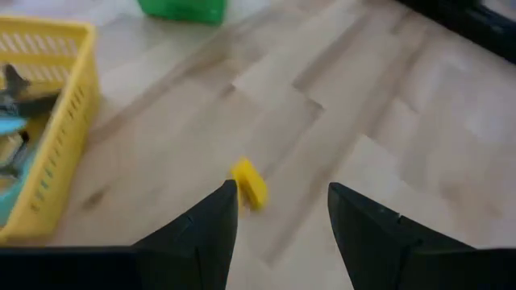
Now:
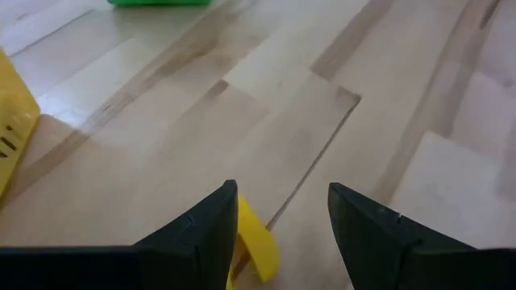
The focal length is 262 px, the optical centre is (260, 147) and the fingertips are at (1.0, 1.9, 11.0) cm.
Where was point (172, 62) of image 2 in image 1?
[196, 66]
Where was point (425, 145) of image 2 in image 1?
[359, 144]
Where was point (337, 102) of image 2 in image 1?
[308, 110]
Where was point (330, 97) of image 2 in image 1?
[303, 107]
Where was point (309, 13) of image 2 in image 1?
[293, 41]
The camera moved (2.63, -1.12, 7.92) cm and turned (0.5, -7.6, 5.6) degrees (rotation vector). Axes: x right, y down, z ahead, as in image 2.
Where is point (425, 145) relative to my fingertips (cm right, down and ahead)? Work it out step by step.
Same point in image 1: (359, 144)
Lens distortion: small
With the camera's turn undone = (359, 144) rotated by (-0.5, 7.6, -5.6) degrees = (400, 134)
Disparity in x = 400 − 425 = -25 px
Pixels from centre = 400 − 260 = 140 px
Depth = (focal length × move right − pixels from centre × move ahead) ÷ disparity = (262 × 2.63 − 140 × 7.92) ÷ (-25) = (689.06 − 1108.8) ÷ (-25) = -419.74 ÷ (-25) = 16.8 cm
Right of the camera = (x − centre x) × depth ÷ focal length = (425 − 260) × 16.8 ÷ 262 = 10.6 cm
Down from the camera = (y − centre y) × depth ÷ focal length = (145 − 147) × 16.8 ÷ 262 = -0.1 cm
From the fingertips = (right, down, depth) − fingertips = (10.6, -0.1, 16.8) − (1.0, 1.9, 11.0) = (9.6, -2.0, 5.8) cm
Is that point where the fingertips would close? no
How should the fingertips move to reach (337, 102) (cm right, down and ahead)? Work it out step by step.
Same point in image 1: (308, 110)
Lens distortion: small
With the camera's turn undone = (308, 110) rotated by (-0.5, 7.6, -5.6) degrees = (341, 105)
Disparity in x = 341 − 337 = 4 px, too small to triangulate
Depth ≈ 17.6 cm
Right of the camera = (x − centre x) × depth ÷ focal length = (337 − 260) × 17.6 ÷ 262 = 5.2 cm
Down from the camera = (y − centre y) × depth ÷ focal length = (102 − 147) × 17.6 ÷ 262 = -3.0 cm
From the fingertips = (right, down, depth) − fingertips = (5.2, -3.0, 17.6) − (1.0, 1.9, 11.0) = (4.2, -4.9, 6.6) cm
Is that point where the fingertips would close? no
